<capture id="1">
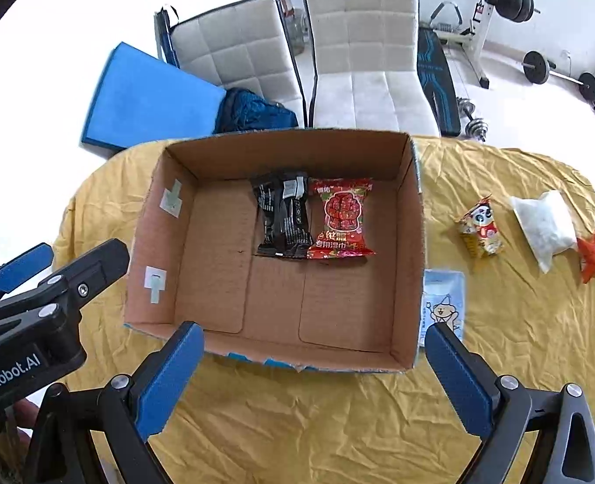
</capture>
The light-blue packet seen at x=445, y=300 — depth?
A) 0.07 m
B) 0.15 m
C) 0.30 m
C
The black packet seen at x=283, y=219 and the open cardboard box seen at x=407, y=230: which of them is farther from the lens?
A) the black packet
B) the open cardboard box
A
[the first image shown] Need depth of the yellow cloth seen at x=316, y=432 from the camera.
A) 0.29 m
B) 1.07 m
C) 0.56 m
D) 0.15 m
A
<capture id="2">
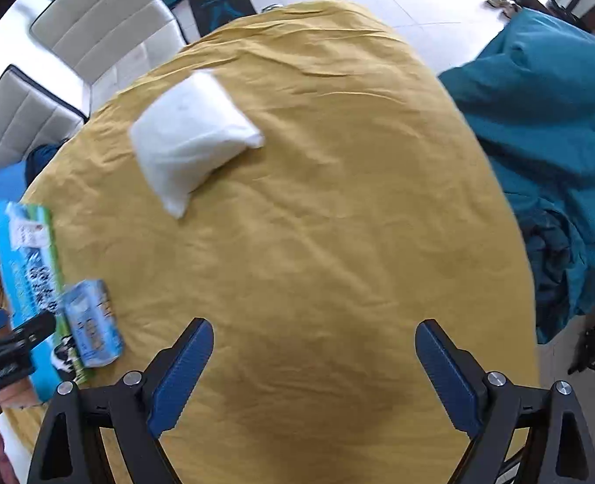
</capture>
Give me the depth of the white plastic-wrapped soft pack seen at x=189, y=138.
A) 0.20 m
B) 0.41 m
A
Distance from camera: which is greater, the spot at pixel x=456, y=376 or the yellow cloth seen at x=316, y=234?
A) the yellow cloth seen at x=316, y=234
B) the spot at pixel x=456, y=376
A
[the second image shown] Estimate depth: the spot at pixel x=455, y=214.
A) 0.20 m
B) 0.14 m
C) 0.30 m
A
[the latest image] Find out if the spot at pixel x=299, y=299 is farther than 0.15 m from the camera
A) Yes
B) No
A
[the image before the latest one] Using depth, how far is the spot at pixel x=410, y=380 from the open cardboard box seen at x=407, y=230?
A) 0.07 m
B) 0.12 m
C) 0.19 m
C
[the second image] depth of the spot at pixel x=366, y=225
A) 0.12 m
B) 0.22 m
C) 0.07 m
B
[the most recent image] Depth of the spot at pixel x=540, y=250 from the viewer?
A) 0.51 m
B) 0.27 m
B
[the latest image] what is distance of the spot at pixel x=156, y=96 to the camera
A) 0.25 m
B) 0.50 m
A
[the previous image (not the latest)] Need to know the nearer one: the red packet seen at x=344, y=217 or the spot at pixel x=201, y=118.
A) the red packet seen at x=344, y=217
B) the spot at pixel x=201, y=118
A
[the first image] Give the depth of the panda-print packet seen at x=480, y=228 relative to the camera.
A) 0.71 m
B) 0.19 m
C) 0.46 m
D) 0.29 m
D
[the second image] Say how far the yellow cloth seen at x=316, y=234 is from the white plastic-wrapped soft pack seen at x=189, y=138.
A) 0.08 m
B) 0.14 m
B
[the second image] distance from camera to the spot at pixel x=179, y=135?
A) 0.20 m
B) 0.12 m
A
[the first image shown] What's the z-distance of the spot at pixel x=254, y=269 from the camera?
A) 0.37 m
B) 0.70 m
A
